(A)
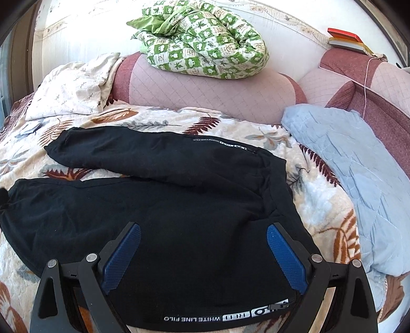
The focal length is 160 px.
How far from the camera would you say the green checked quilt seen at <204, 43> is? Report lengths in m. 0.380 m.
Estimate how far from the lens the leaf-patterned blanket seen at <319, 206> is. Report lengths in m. 0.224 m.
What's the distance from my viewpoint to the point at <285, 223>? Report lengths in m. 0.192 m.
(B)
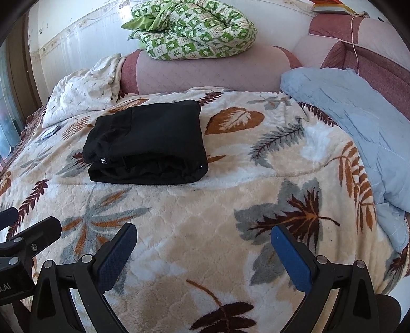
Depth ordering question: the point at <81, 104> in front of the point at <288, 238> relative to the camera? No.
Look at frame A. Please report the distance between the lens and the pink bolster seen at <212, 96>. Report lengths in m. 0.519 m.
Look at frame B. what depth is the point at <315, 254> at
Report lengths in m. 0.130 m.
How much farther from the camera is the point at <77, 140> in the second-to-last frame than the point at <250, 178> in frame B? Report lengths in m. 0.070 m.
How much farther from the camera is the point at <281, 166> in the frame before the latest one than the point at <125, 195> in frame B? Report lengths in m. 0.098 m.
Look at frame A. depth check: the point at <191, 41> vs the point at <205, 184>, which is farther The point at <191, 41>.
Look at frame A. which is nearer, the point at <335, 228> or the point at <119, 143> The point at <335, 228>.
